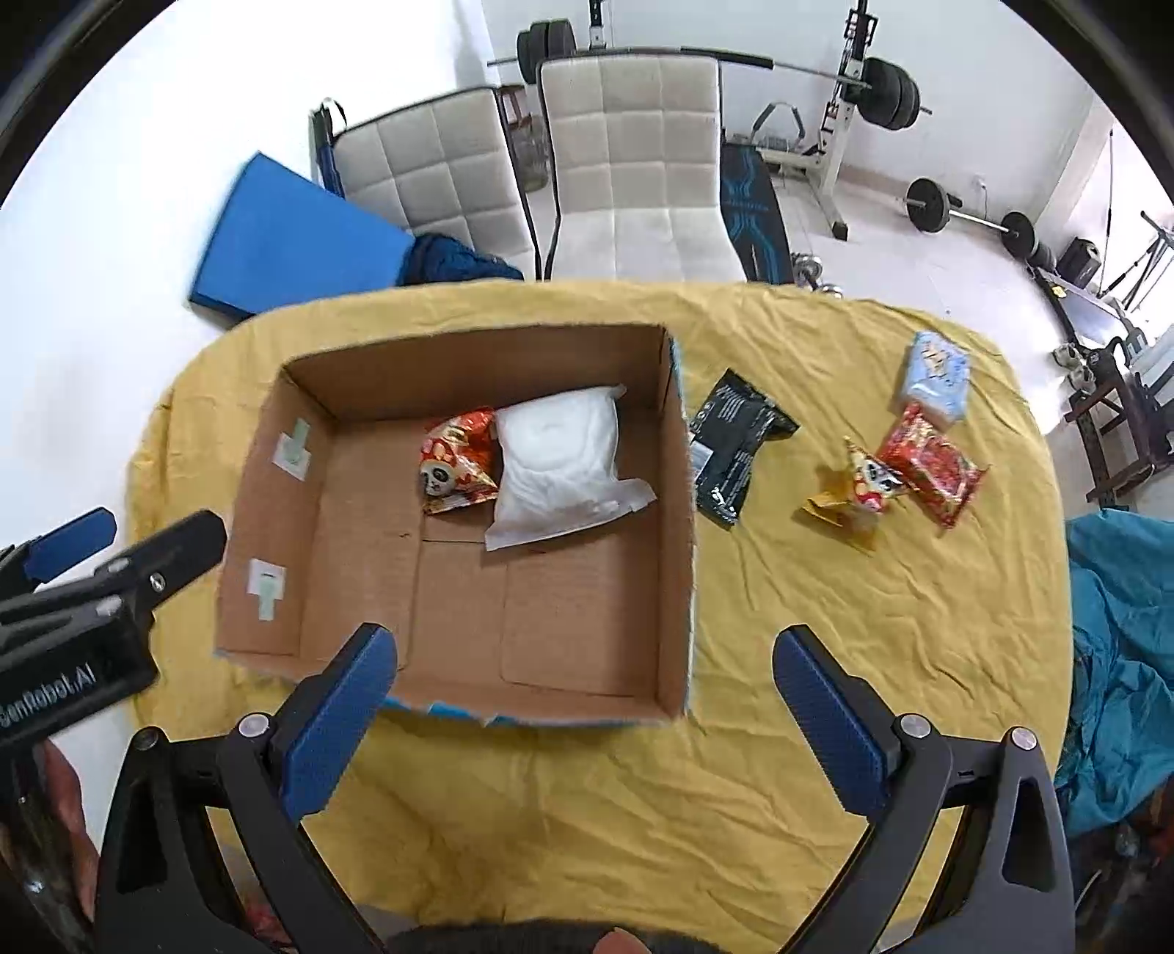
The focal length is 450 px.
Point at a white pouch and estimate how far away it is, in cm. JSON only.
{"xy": [562, 462], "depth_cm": 30.6}
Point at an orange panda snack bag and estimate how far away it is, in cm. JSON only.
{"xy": [454, 462], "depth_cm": 32.4}
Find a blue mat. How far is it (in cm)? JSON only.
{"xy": [294, 234], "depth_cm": 55.5}
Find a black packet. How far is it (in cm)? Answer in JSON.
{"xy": [734, 443], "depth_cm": 35.4}
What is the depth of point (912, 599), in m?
0.300
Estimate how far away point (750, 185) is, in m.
1.273
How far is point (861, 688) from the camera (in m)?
0.076
